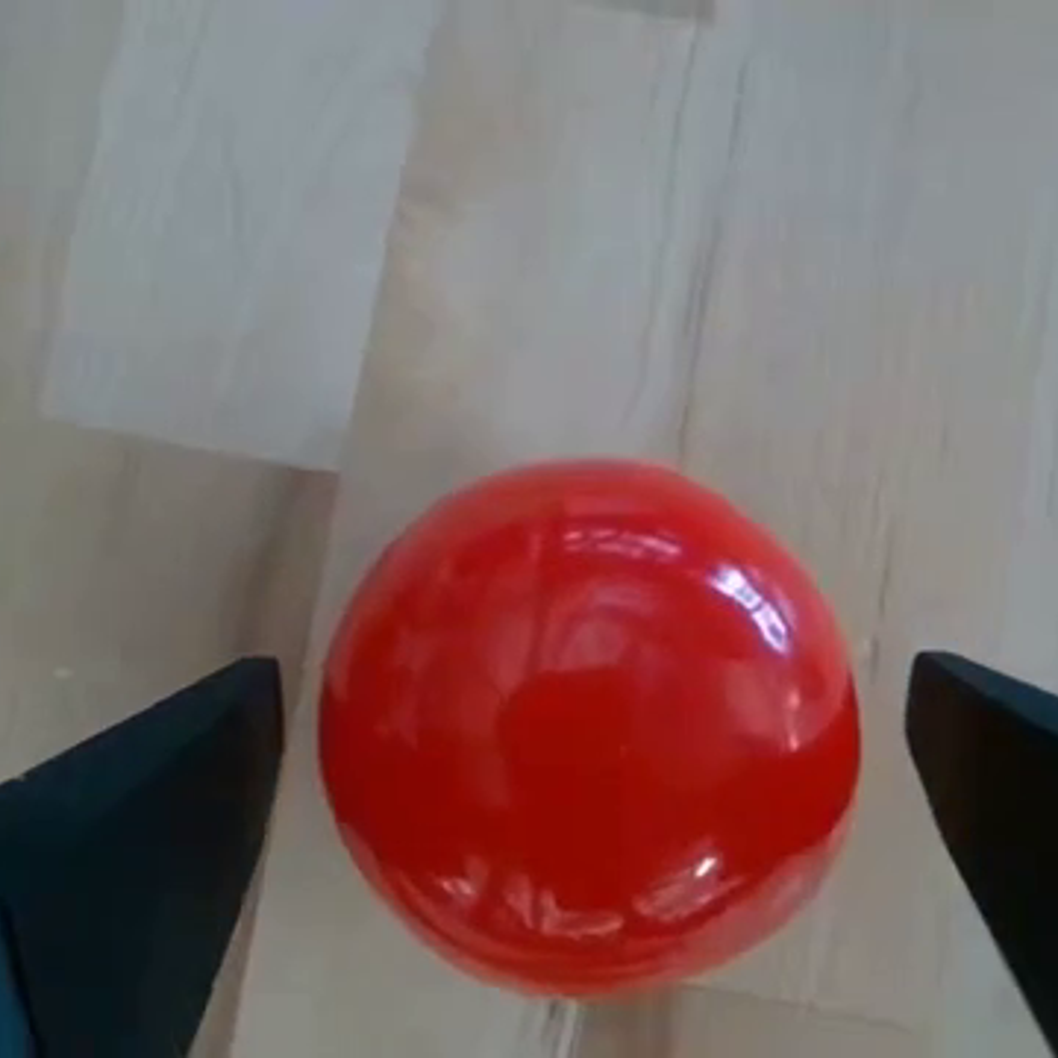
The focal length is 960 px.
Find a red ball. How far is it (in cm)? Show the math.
Position in the image: (589, 724)
Edge pixels: (535, 465), (639, 984)
Apparent size = √((639 − 535)² + (984 − 465)²) = 529 px
Actual size ≈ 4.9 cm
Distance from the camera = focal length × actual size / apparent size = 960 × 4.9 / 529 = 8.9 cm
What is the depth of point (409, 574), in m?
0.088
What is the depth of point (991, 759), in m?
0.090
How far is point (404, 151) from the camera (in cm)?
13.2
